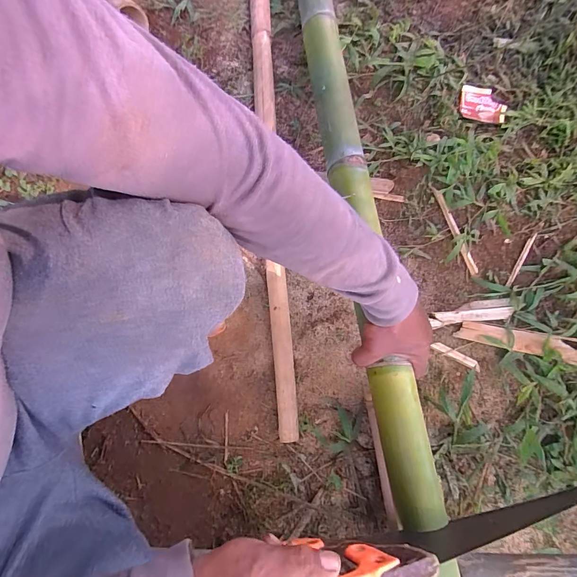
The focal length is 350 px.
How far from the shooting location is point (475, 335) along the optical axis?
59.3cm

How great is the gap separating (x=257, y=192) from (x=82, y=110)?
0.420 feet

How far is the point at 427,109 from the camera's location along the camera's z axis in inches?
26.69

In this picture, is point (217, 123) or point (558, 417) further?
point (558, 417)

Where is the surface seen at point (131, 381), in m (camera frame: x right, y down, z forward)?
(-0.116, 0.069, 0.258)

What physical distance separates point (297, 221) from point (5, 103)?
19.3cm

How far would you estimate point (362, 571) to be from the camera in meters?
0.28

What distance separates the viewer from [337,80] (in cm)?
56.2

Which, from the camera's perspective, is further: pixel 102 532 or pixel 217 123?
pixel 102 532

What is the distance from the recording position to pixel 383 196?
649 millimetres

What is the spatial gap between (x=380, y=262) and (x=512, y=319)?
1.301 feet

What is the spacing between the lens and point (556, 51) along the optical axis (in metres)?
0.71

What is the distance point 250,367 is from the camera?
1.914 ft

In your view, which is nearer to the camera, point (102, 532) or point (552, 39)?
point (102, 532)

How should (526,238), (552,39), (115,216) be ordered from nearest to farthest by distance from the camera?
(115,216)
(526,238)
(552,39)

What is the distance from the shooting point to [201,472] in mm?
542

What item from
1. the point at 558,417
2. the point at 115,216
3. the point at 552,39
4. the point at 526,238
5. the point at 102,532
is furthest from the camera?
the point at 552,39

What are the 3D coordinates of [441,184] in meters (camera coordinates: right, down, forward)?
(0.278, -0.189, 0.640)

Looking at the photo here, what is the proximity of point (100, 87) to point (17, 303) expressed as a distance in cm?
14.7

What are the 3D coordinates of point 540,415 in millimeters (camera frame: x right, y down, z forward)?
(407, 205, 568)

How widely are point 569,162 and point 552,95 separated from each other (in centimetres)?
14.6

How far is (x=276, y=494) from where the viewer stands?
0.53m

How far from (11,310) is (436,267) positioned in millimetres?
601
